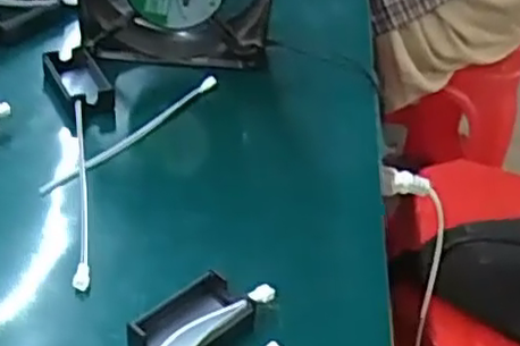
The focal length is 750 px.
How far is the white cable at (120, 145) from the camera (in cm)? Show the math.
Endpoints: (43, 195), (217, 79)
Actual size ≈ 12.3 cm
Size in pixels = √((217 - 43)² + (195 - 79)²) = 209 px
Depth = focal length × actual size / size in pixels = 750 × 12.3 / 209 = 44.1 cm
